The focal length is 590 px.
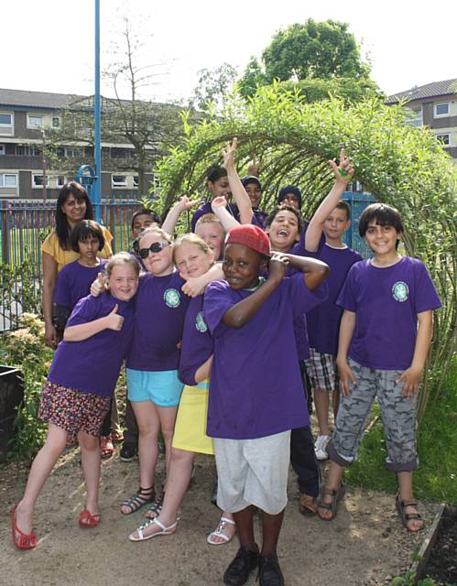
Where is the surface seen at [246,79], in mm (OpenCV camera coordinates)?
(1099, -12826, 35312)

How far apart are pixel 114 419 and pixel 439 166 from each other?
11.3 feet

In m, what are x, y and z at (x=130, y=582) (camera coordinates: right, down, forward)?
(-0.51, 1.51, 3.06)

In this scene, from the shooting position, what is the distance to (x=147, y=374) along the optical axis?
3621 millimetres

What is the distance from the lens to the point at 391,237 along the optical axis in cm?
353

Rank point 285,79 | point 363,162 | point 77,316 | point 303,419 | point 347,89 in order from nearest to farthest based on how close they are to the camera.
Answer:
point 303,419, point 77,316, point 363,162, point 347,89, point 285,79

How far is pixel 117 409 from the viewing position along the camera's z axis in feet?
18.1

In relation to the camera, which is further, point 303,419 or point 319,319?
point 319,319

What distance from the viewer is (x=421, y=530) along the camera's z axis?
3.54 m

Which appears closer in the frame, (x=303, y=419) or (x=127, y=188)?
(x=303, y=419)

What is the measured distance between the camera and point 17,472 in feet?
14.4

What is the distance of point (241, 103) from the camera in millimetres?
5133

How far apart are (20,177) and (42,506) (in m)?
47.0

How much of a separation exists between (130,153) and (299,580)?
138 feet

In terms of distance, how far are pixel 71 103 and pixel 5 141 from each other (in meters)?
19.8

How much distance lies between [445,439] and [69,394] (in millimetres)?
3084

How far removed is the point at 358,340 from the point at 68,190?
2.34m

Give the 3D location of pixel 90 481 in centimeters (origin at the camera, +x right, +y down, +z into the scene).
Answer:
(-86, 116, 364)

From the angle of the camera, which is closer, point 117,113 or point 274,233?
point 274,233

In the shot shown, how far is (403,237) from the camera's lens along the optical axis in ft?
14.0

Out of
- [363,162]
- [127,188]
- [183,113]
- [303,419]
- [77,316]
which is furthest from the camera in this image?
[127,188]

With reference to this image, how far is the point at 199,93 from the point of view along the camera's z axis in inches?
1320

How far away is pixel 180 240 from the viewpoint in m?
3.29
